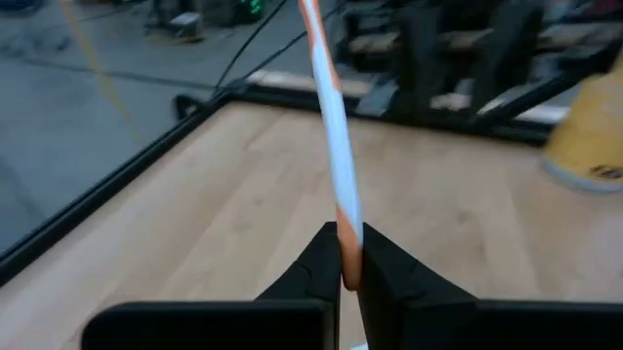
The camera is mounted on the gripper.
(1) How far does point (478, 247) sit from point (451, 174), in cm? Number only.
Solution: 14
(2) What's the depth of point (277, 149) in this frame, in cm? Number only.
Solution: 53
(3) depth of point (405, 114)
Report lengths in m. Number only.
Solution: 0.58
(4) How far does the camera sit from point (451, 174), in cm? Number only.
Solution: 48
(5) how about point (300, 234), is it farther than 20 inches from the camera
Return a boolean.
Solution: false
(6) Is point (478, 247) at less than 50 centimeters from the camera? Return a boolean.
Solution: true
